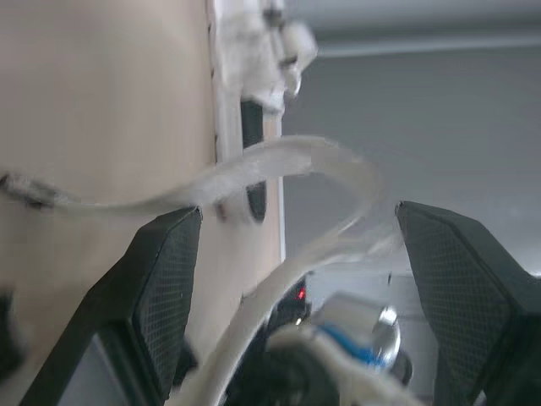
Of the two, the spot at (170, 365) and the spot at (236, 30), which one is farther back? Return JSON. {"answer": "spot at (236, 30)"}
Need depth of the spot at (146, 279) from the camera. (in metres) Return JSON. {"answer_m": 0.062}
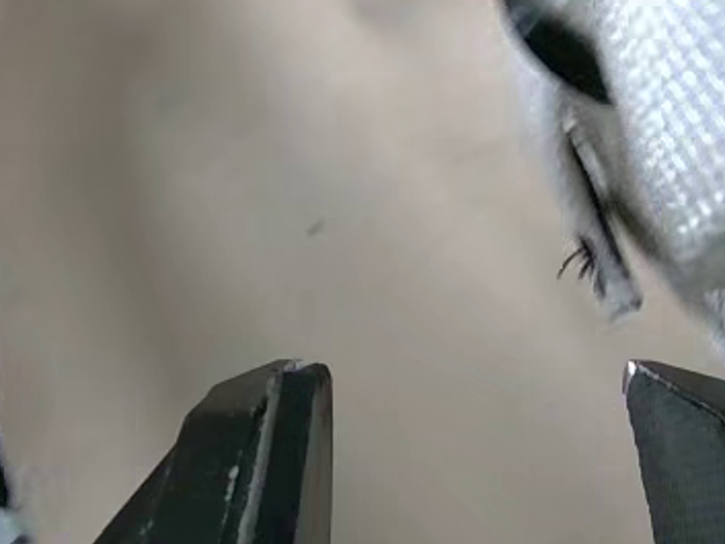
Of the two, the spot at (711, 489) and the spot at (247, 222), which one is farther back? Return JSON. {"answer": "spot at (247, 222)"}
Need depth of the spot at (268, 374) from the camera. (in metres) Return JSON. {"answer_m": 0.083}
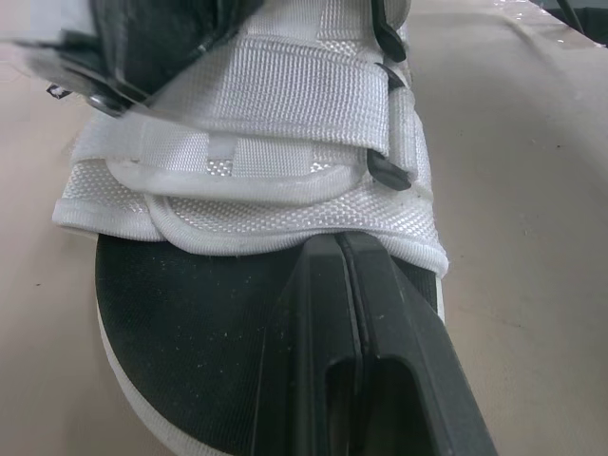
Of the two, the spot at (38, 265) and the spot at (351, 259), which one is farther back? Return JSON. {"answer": "spot at (38, 265)"}
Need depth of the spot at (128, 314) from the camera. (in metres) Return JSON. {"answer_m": 0.093}
